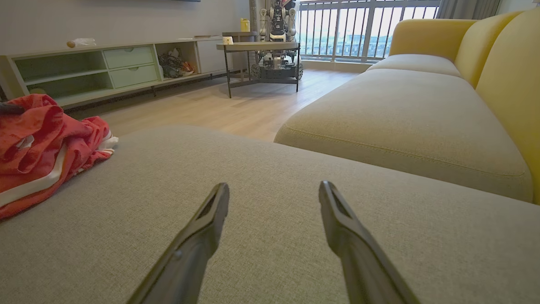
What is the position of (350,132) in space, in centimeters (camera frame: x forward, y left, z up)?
(53.2, -19.1, 4.5)

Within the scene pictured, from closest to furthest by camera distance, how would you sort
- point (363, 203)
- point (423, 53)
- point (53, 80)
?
point (363, 203) < point (53, 80) < point (423, 53)

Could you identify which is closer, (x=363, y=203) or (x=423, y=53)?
(x=363, y=203)

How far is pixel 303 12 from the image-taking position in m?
3.153

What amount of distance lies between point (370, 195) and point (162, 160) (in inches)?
11.71

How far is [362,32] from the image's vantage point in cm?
285.7

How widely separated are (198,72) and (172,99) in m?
0.411

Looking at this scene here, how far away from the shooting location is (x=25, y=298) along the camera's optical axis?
6.40 inches

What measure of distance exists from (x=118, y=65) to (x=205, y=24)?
1156 millimetres

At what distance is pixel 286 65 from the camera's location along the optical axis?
261.4cm

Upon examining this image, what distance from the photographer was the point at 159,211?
0.795 ft

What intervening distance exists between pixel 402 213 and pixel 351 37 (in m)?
3.283

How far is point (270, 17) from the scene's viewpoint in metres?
2.370

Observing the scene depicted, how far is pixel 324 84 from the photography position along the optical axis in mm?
2395

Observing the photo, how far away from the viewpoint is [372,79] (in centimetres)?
97.3

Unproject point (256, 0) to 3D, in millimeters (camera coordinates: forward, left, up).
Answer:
(2752, 167, 1881)
